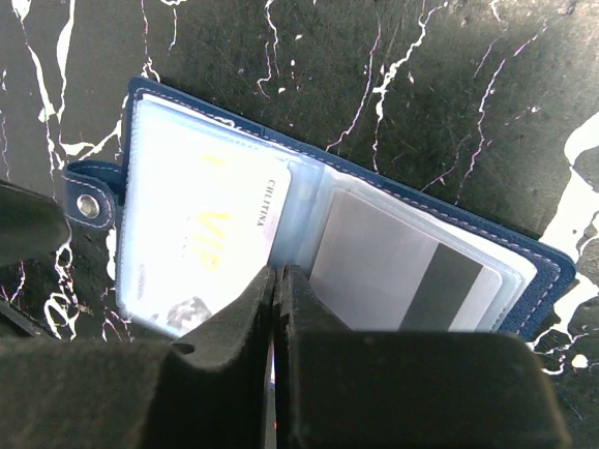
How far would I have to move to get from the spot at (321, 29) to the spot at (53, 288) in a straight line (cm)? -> 20.7 cm
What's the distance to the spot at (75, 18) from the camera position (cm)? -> 15.9 cm
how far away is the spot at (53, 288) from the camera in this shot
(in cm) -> 23.1 cm
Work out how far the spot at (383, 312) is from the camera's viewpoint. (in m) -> 0.129 m
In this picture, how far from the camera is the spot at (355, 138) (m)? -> 0.127 m
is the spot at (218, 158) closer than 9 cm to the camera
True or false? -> false
